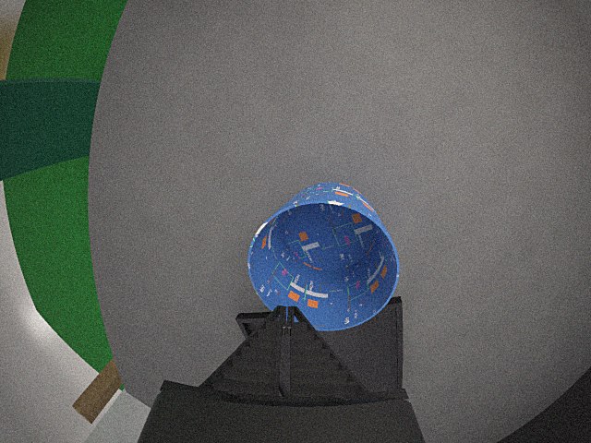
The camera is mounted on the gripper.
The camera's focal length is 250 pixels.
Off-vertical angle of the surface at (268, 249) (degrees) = 4 degrees
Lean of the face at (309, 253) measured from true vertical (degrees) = 90 degrees
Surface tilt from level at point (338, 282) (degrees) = 85 degrees
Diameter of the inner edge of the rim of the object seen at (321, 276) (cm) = 9.4 cm
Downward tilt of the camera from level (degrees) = 67 degrees
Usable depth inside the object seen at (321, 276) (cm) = 7.6 cm
